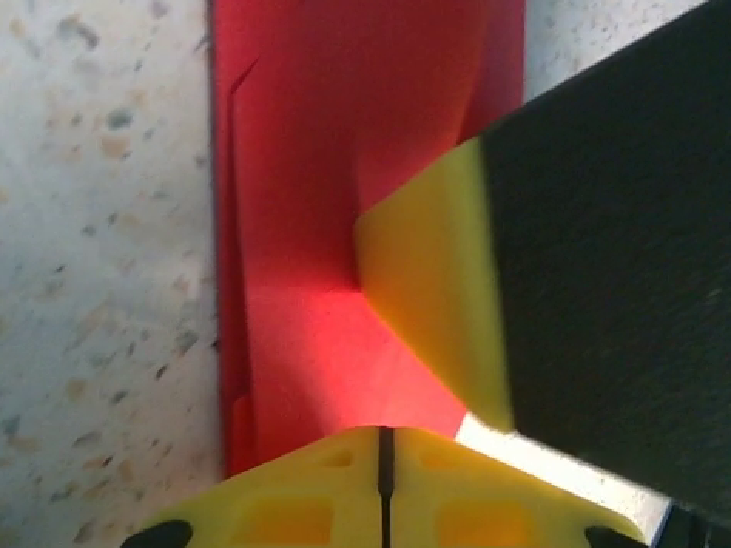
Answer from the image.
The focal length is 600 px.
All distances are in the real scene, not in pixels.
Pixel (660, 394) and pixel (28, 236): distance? 7.1cm
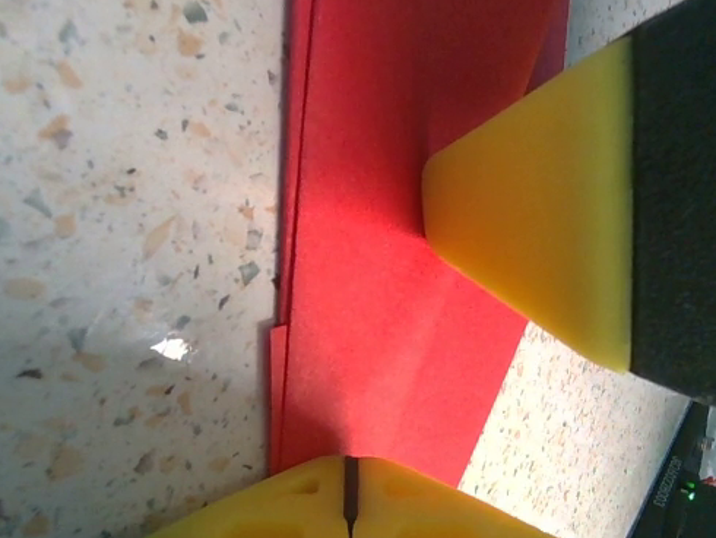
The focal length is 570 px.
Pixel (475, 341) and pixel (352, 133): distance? 5.8cm
